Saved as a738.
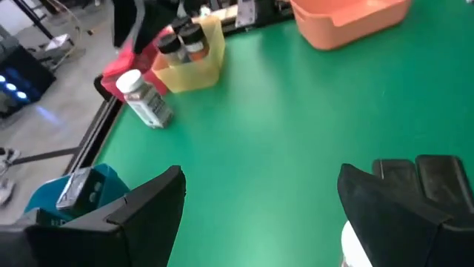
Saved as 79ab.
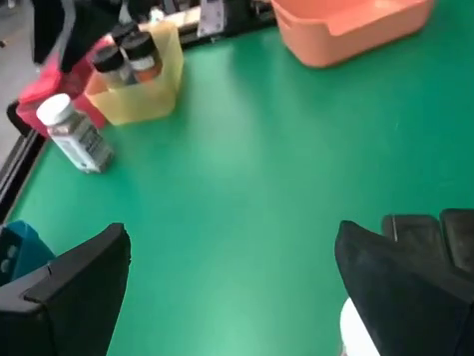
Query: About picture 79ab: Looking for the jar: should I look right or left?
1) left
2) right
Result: 1)
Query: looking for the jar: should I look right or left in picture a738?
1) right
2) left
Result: 2)
